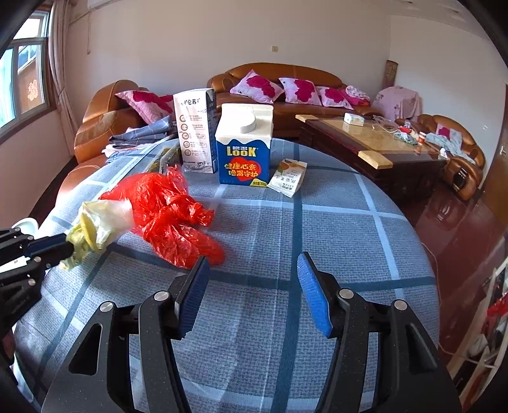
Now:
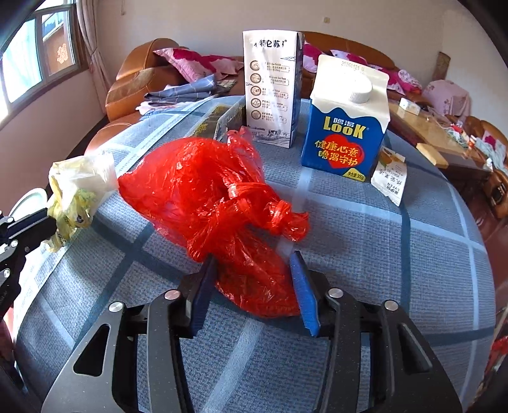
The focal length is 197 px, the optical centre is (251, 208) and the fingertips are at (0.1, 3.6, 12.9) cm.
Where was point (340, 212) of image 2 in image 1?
[242, 207]
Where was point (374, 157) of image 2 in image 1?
[268, 167]
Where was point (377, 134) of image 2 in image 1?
[265, 150]
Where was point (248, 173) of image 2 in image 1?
[178, 191]
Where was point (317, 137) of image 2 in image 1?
[224, 162]
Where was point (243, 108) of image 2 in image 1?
[179, 149]
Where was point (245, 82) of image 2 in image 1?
[178, 130]
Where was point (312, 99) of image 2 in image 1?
[216, 137]
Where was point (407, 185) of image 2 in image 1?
[307, 182]
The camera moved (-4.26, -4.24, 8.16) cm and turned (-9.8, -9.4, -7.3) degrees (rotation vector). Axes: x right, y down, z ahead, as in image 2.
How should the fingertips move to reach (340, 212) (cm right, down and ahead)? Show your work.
Same point in image 1: (242, 207)
Lens distortion: too large to triangulate
Depth ≈ 14.9 cm
Right of the camera ≈ 7.3 cm
Down from the camera ≈ 0.3 cm
From the fingertips = (right, down, depth) - fingertips = (7.3, 0.3, 14.9) - (0.1, 3.6, 12.9) = (7.2, -3.3, 2.0) cm
Between the fingers? no
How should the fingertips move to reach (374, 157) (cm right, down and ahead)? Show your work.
Same point in image 1: (268, 167)
Lens distortion: too large to triangulate
Depth ≈ 15.4 cm
Right of the camera ≈ 11.5 cm
Down from the camera ≈ -4.8 cm
From the fingertips = (right, down, depth) - fingertips = (11.5, -4.8, 15.4) - (0.1, 3.6, 12.9) = (11.4, -8.4, 2.5) cm
Between the fingers? no
